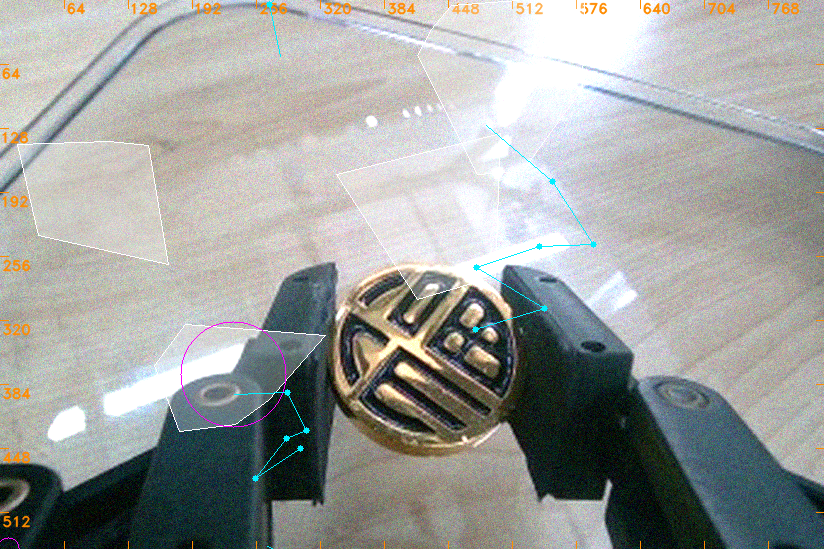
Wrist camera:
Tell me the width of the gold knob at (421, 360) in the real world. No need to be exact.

3 centimetres wide.

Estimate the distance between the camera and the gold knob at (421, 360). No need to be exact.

The gold knob at (421, 360) sits about 9 centimetres away.

